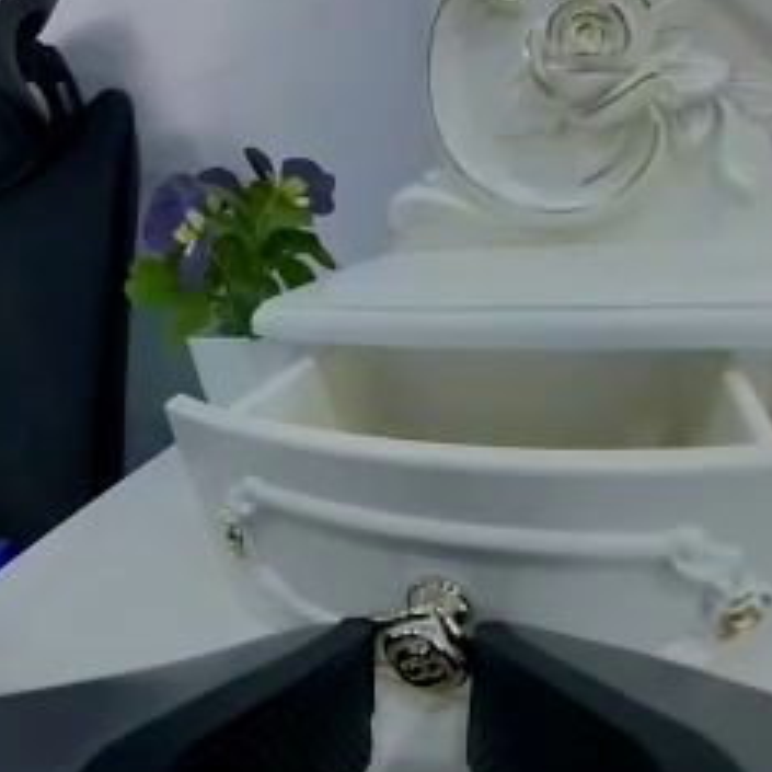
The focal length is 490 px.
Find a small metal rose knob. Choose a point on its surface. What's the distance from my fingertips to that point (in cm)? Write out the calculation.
Where the fingertips would meet: at (406, 623), depth ≈ 10.7 cm
Small metal rose knob: at (422, 645), depth ≈ 8.5 cm
Ahead = object depth - fingertip depth = 8.5 - 10.7 = -2.2 cm
Right of the fingertips ≈ 0.4 cm
Down from the fingertips ≈ -0.6 cm
Straight-line distance = sqrt(ahead^2 + right^2 + down^2) = sqrt((-2.2)^2 + 0.4^2 + (-0.6)^2) = 2.3 cm
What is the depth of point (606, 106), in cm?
20.4
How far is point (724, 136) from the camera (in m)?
0.20
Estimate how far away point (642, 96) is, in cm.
19.9
